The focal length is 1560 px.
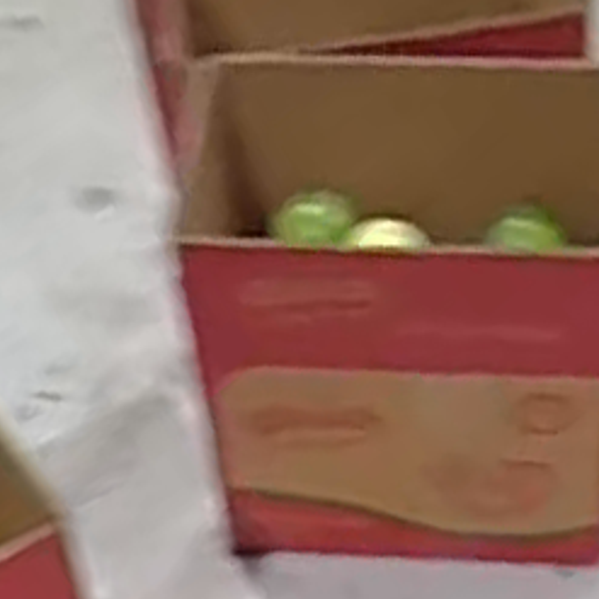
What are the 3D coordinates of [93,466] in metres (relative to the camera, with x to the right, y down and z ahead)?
(-0.149, 0.121, 1.130)

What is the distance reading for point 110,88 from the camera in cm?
154.0

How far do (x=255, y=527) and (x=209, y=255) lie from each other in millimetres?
241

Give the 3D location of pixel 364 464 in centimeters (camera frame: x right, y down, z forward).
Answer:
(4.2, 10.5, 99.0)

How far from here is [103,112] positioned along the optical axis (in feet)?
4.956

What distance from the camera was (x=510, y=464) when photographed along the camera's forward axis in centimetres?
98.0

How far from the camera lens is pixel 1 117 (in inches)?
59.43

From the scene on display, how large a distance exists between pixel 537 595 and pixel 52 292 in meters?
0.518

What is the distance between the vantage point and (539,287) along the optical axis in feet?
2.872

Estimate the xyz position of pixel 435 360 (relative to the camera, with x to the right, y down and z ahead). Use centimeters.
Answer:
(8.0, 3.6, 91.3)

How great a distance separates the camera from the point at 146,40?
3.950ft

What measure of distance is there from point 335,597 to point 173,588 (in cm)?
11.3

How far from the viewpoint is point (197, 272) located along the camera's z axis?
895 mm

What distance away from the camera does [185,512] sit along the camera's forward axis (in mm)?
1111

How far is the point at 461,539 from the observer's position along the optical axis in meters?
1.034
